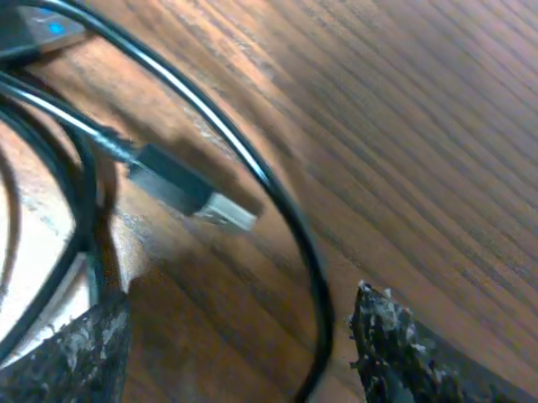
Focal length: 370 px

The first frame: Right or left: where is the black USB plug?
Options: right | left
left
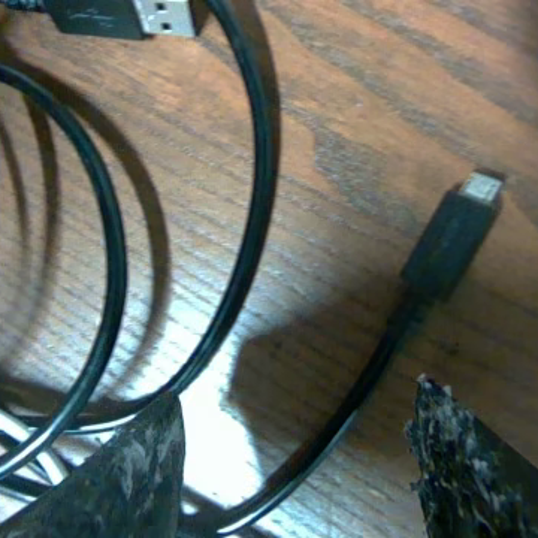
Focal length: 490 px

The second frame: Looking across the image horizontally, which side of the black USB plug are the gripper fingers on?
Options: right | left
left
